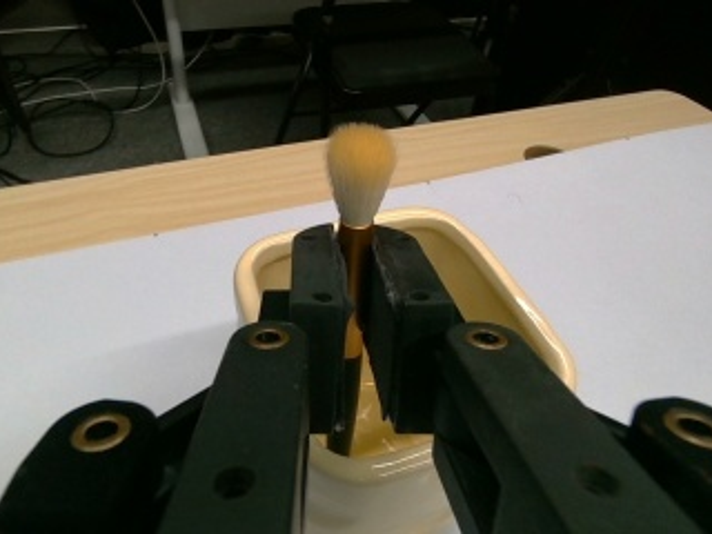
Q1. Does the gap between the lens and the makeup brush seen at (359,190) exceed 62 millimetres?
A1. Yes

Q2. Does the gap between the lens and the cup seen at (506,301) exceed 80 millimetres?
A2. Yes

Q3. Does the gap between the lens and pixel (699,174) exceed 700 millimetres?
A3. No

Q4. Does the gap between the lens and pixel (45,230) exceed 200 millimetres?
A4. Yes

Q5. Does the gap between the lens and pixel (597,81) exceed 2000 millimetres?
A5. No

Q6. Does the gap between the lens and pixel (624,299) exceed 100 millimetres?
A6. Yes

